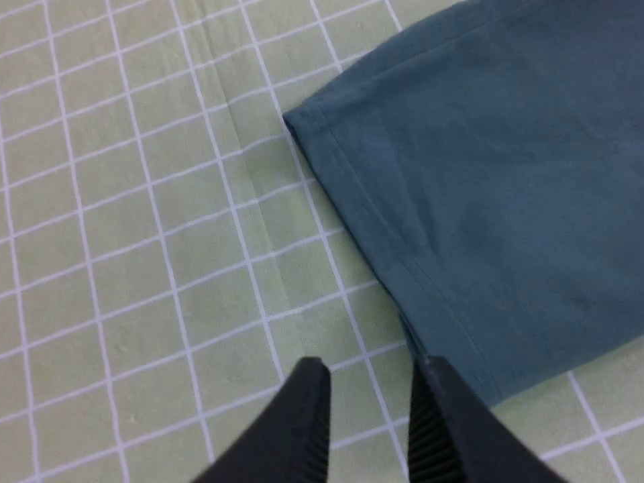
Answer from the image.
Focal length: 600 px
less depth (pixel (241,397) vs pixel (618,328)) = Pixel (618,328)
pixel (121,280) camera range = 37 cm
pixel (323,100) depth from viewpoint = 38 cm
real distance pixel (323,100) to pixel (275,264) = 11 cm
range to pixel (301,133) = 36 cm
